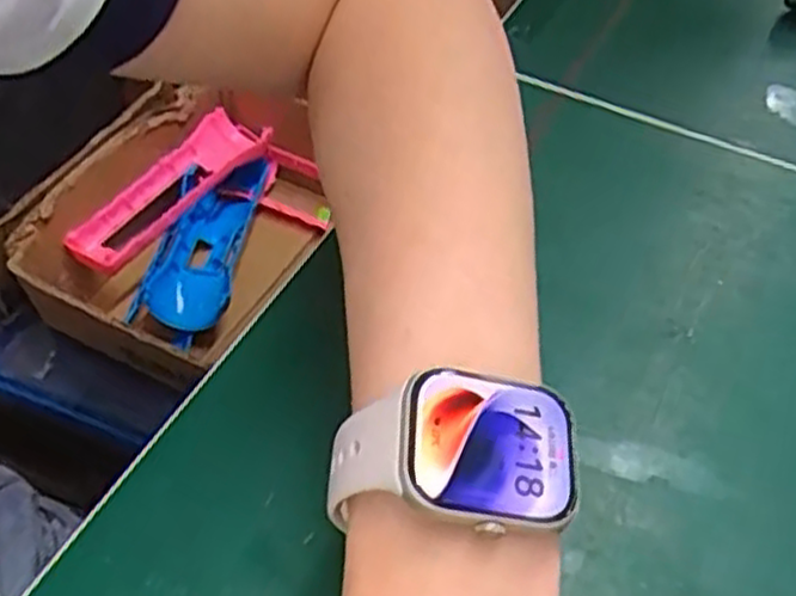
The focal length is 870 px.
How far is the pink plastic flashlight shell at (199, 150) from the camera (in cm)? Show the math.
Edges: (89, 266), (266, 129)
True size: about 15.6 cm
Apparent size = sqrt((266 - 89)^2 + (266 - 129)^2) = 224 px
Distance from the camera = focal length * true size / apparent size = 870 * 15.6 / 224 = 60.6 cm
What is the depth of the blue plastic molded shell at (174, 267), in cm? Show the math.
Edges: (262, 158), (174, 345)
True size: about 14.4 cm
Apparent size = sqrt((262 - 174)^2 + (345 - 158)^2) = 207 px
Distance from the camera = focal length * true size / apparent size = 870 * 14.4 / 207 = 60.5 cm
